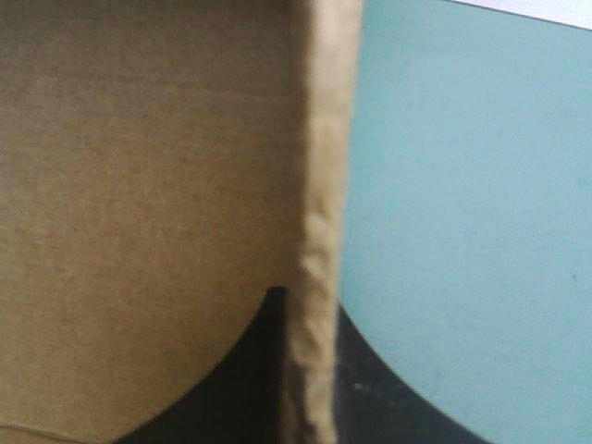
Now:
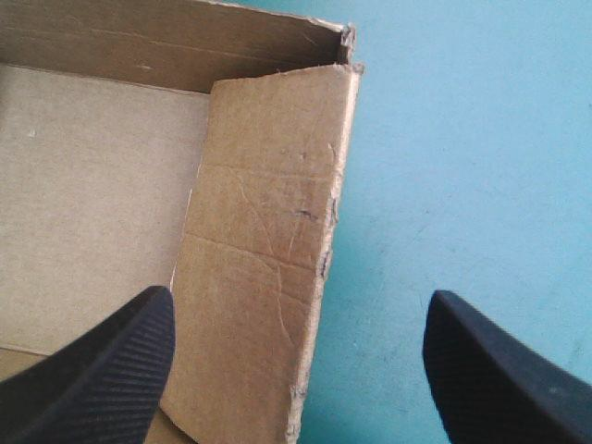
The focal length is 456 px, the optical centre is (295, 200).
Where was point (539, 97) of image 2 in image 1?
[545, 274]
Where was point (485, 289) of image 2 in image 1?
out of view
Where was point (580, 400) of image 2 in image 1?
on the gripper
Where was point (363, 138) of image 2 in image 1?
[391, 306]
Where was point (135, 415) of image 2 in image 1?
on the gripper
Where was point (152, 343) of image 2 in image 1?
on the gripper
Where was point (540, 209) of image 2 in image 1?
[560, 379]
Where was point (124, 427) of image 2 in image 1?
on the gripper
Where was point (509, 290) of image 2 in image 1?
out of view
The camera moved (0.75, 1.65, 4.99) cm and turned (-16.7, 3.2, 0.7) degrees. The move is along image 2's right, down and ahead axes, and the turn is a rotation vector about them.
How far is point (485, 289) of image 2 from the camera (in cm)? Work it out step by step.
Same point in image 1: out of view, so can't triangulate
Depth by eye: about 27.9 cm
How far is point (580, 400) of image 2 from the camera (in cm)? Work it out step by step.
Same point in image 1: it moves with the camera, so can't triangulate
Depth by eye: about 7.2 cm
